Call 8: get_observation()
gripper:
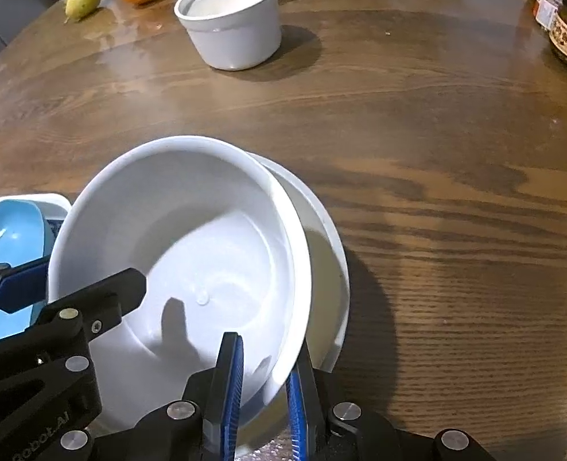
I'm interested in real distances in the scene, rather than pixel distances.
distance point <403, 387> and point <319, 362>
Approx. 68 millimetres
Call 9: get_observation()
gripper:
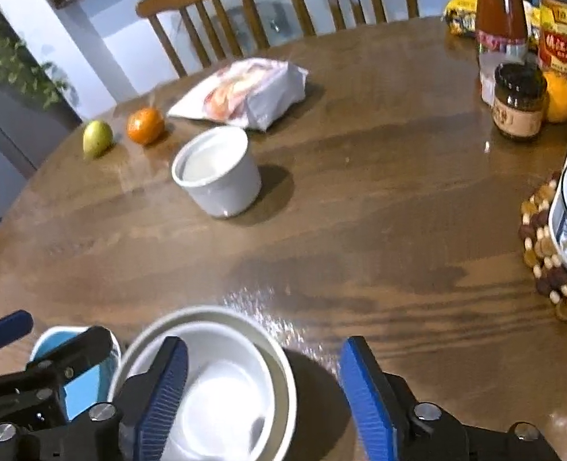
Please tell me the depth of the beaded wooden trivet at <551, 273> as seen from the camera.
Approx. 214 millimetres
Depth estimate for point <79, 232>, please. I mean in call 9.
Approx. 458 millimetres
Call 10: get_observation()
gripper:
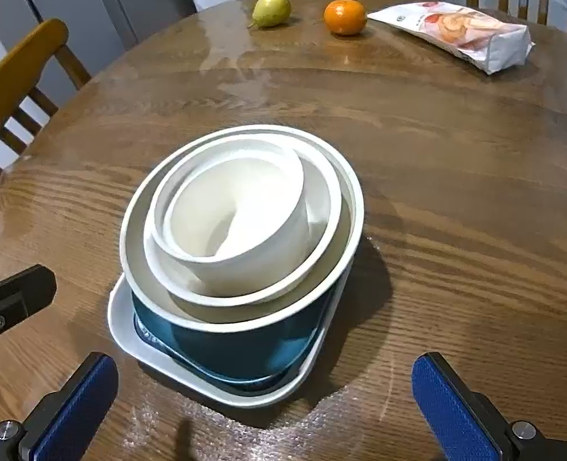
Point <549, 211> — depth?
Approx. 238 millimetres
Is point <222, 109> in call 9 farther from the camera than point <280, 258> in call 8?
Yes
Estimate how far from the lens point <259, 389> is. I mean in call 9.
Approx. 237 millimetres
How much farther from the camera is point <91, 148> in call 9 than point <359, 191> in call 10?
372 millimetres
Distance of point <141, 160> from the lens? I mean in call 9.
Approx. 515 millimetres
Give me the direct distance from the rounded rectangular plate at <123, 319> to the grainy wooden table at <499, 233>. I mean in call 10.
Approx. 287 millimetres
